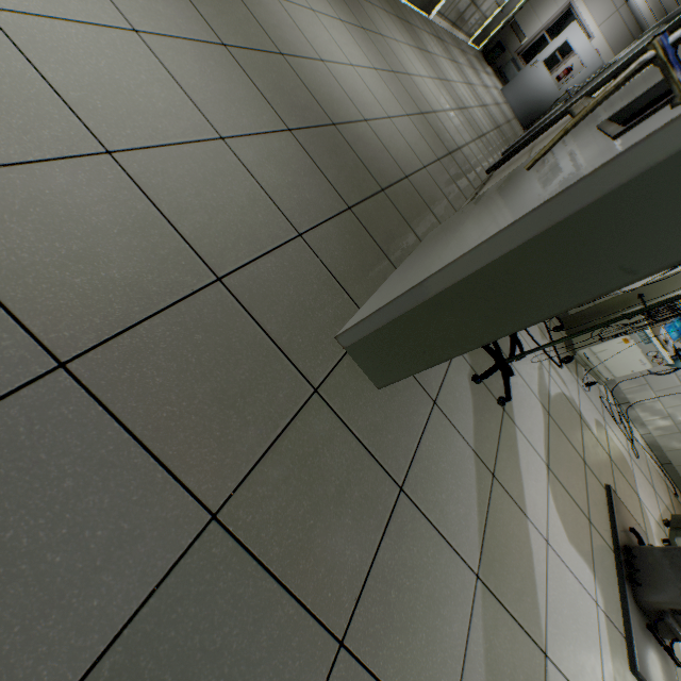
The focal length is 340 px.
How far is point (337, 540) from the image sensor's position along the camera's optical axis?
1.03 m

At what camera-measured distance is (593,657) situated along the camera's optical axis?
1645 millimetres

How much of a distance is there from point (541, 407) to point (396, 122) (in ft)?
8.53

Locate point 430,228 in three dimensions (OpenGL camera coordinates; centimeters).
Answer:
(66, 82, -248)

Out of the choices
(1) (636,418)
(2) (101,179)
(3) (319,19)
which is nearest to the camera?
(2) (101,179)

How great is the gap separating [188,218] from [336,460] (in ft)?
3.14

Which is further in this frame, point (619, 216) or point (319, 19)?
point (319, 19)

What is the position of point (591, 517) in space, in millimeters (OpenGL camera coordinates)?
(1669, -1180, -2268)

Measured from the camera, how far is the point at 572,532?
2020 millimetres

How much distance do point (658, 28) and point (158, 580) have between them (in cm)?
724

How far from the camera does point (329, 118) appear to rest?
2.14 m

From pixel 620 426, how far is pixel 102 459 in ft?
15.4

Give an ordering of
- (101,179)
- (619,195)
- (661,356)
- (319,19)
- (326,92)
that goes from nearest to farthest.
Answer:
(619,195)
(101,179)
(326,92)
(319,19)
(661,356)

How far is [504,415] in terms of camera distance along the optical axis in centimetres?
206

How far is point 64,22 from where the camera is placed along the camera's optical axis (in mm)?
1146

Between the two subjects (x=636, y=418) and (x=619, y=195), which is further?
(x=636, y=418)

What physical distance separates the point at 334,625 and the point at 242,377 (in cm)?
73

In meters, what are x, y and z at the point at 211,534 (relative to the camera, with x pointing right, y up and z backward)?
(-0.31, -0.47, -0.83)

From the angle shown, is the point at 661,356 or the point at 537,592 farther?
the point at 661,356

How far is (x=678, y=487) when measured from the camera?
423cm

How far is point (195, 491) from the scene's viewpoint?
33.1 inches

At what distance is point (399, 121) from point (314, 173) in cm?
176

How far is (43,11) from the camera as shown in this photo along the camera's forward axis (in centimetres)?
111
